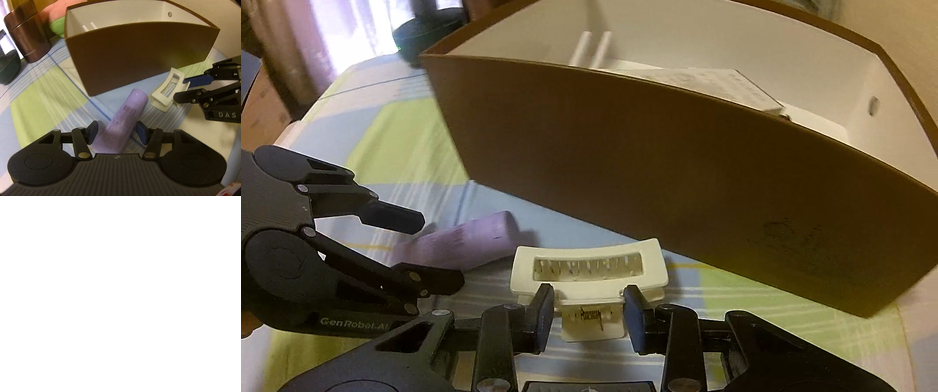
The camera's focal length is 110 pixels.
distance from camera to the surface at (105, 138) (cm): 15.2
farther one between the surface at (183, 63) and the lilac tube at (125, 119): surface at (183, 63)
range to the surface at (103, 59) (cm): 14.0
